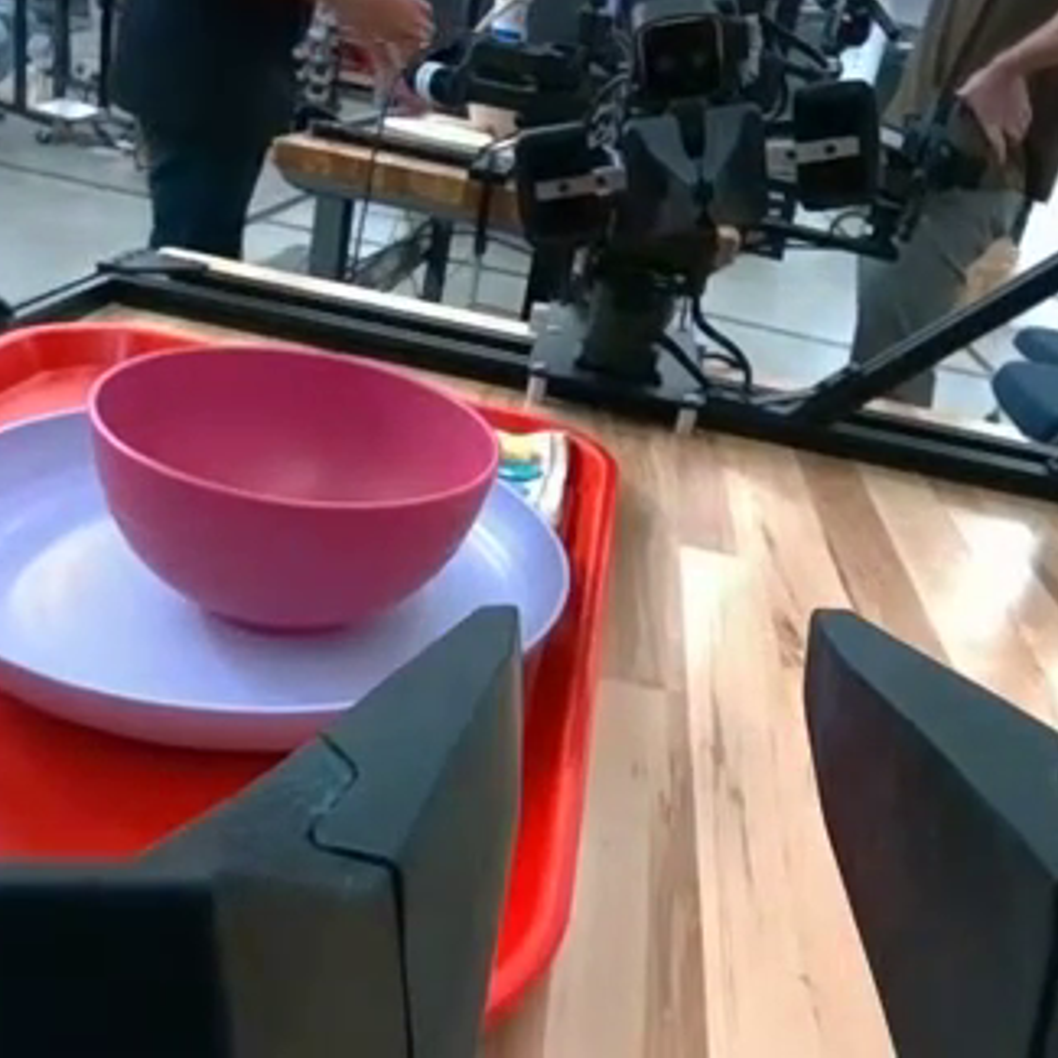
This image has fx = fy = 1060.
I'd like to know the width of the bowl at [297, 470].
126 mm
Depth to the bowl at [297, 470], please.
451 mm
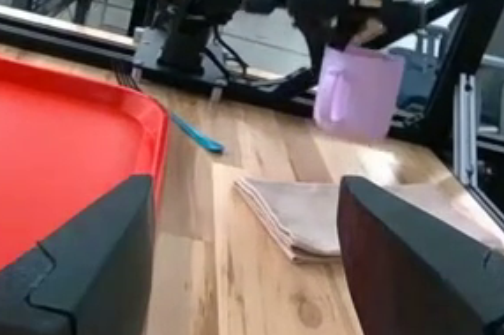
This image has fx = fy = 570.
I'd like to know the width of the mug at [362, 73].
81 mm
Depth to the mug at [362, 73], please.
584 mm
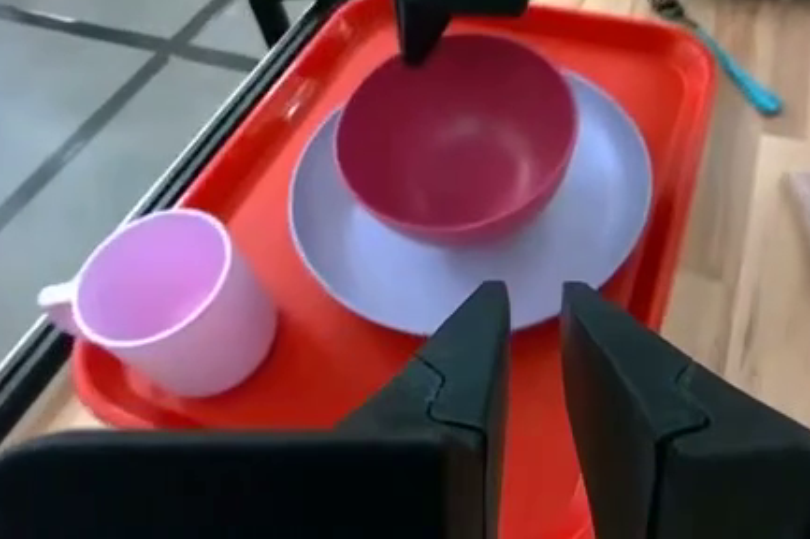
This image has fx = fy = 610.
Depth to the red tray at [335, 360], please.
386 mm
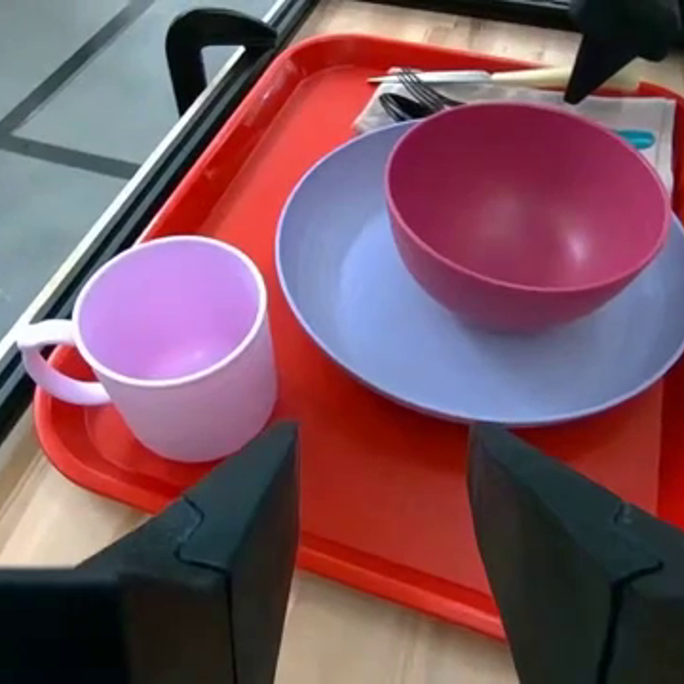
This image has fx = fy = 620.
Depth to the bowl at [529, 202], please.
385 mm
